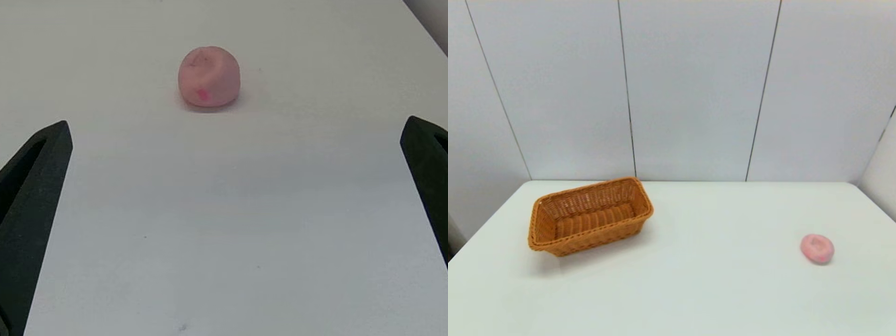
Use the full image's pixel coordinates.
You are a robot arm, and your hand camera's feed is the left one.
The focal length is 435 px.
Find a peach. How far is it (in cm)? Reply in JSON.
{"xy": [208, 77], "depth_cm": 40.6}
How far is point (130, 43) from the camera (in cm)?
53.5
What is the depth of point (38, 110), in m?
0.432
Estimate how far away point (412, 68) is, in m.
0.467
